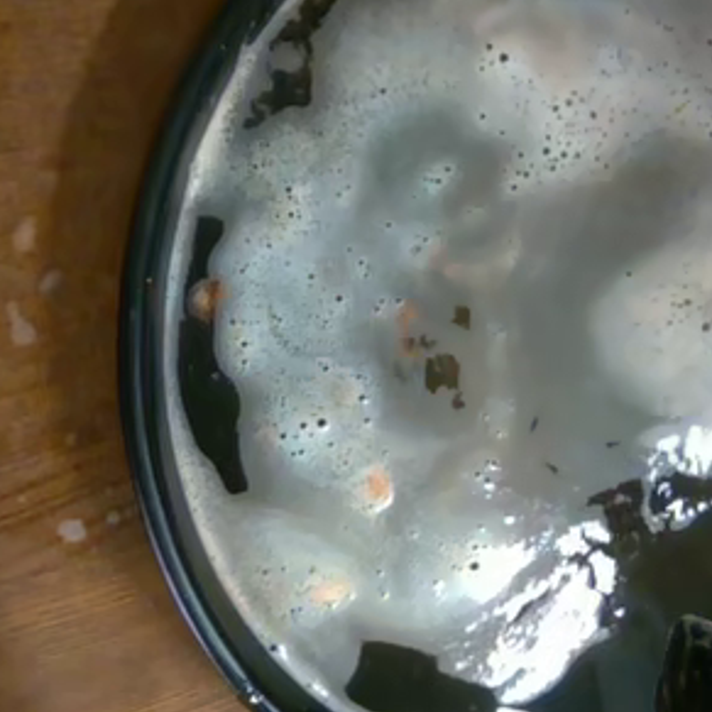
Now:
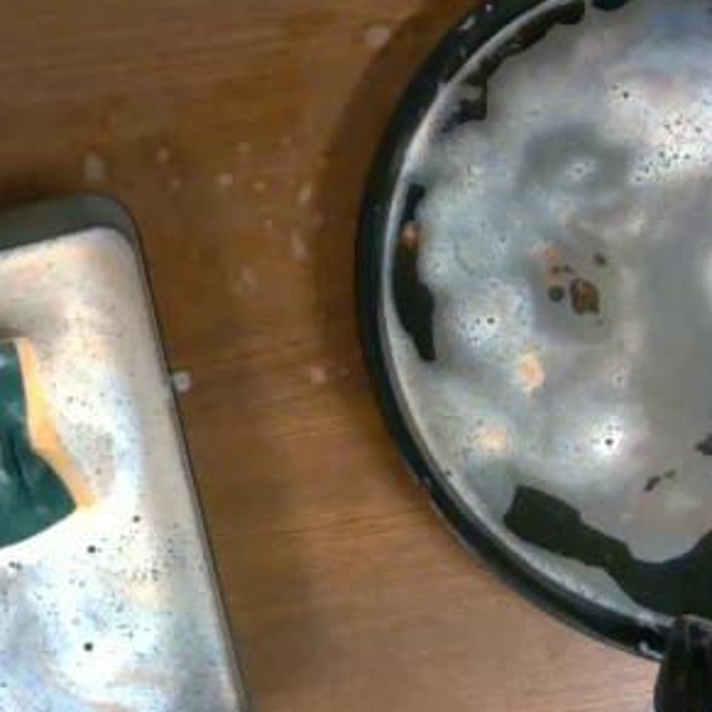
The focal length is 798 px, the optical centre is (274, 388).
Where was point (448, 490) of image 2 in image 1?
[273, 670]
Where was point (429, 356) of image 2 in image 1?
[237, 485]
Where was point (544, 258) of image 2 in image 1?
[396, 324]
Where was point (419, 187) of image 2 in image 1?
[214, 221]
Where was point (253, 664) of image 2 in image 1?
out of view
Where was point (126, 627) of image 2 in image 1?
out of view
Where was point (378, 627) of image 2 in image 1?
out of view
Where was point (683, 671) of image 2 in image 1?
on the gripper
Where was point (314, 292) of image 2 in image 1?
[54, 400]
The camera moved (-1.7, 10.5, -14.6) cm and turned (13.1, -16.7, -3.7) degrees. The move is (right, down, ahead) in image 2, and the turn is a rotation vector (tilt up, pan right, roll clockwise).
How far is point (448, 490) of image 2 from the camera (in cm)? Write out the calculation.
Same point in image 1: (273, 670)
Lens distortion: small
With the camera's turn undone = (273, 670) rotated by (-13.1, 16.7, 3.7) degrees = (500, 924)
Disparity in y = 924 - 490 = 434 px
Pixels from centre = 924 - 388 = 536 px
Depth = (focal length × move down - pixels from centre × move ahead) / disparity = (798 × 10.5 - 536 × (-14.6)) / 434 = (8379 - (-7825.6)) / 434 = 16204.6 / 434 = 37.3 cm
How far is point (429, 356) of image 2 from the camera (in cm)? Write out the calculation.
Same point in image 1: (237, 485)
Lens distortion: small
With the camera's turn undone = (237, 485) rotated by (-13.1, 16.7, 3.7) degrees = (466, 691)
Disparity in y = 691 - 356 = 335 px
Pixels from centre = 691 - 388 = 303 px
Depth = (focal length × move down - pixels from centre × move ahead) / disparity = (798 × 10.5 - 303 × (-14.6)) / 335 = (8379 - (-4423.8)) / 335 = 12802.8 / 335 = 38.2 cm
